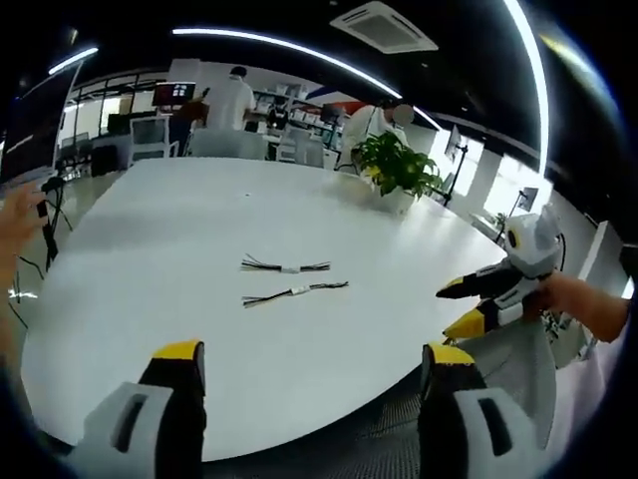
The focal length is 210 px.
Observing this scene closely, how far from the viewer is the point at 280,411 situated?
160mm

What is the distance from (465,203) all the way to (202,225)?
5.86m

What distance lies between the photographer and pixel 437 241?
733 mm

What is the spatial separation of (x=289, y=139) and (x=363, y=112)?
1572 millimetres

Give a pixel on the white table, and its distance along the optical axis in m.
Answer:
(199, 230), 0.387 m

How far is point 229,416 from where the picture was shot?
13.9 cm

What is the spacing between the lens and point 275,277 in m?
0.34

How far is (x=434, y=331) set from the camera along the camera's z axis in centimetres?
31.2

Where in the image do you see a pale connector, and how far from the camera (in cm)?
[298,290], 32.3 cm

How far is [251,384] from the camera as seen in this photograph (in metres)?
0.18

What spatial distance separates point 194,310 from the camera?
23.2cm

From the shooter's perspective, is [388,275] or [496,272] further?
[388,275]

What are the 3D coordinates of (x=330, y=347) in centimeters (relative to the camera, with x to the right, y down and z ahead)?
(1.6, 12.8, 24.8)

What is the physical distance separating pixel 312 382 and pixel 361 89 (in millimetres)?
6310

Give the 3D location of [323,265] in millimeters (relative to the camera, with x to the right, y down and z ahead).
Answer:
(11, 35, 400)

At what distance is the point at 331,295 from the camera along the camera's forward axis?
1.098 ft

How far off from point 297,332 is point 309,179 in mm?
855

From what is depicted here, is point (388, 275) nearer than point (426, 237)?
Yes

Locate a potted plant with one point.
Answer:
(399, 170)

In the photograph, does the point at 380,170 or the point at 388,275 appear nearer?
the point at 388,275
